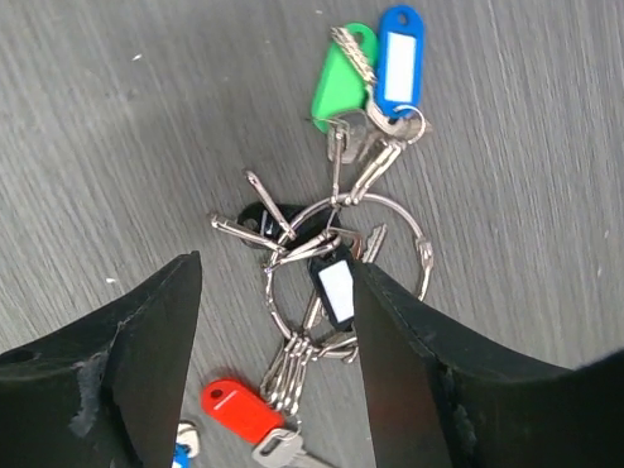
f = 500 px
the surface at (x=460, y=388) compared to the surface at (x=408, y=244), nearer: surface at (x=460, y=388)
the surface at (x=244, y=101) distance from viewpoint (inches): 8.1
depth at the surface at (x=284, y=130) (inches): 8.4
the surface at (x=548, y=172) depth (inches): 10.2
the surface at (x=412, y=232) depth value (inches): 9.7
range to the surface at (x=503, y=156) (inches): 9.8
